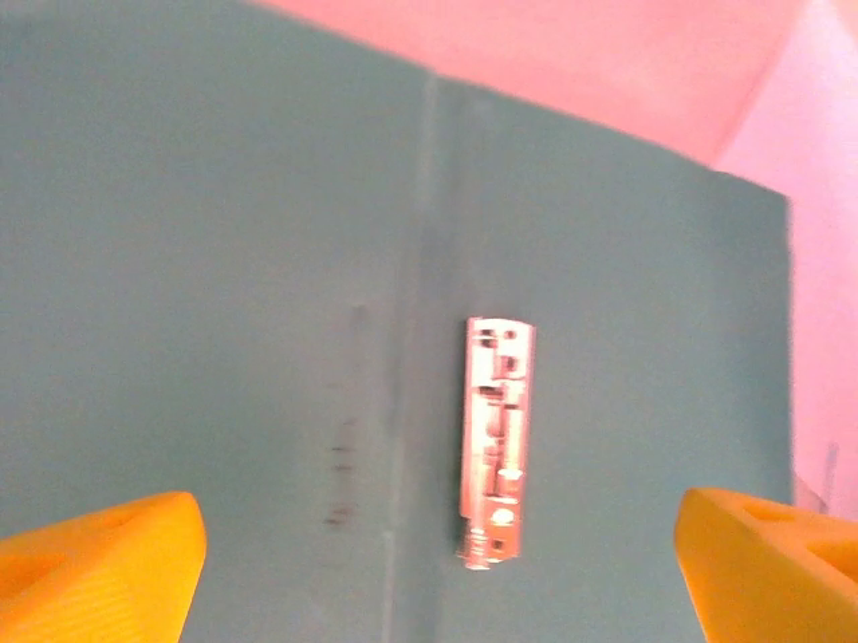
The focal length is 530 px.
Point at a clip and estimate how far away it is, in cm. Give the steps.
Location: (496, 444)
Endpoints: (492, 563), (500, 318)
Apparent size = sqrt((500 - 492)^2 + (563 - 318)^2) = 245 px
Actual size ≈ 10.0 cm
Depth = focal length * actual size / apparent size = 530 * 10.0 / 245 = 21.6 cm
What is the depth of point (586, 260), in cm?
25.5
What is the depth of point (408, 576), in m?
0.20
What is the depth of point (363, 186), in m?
0.21
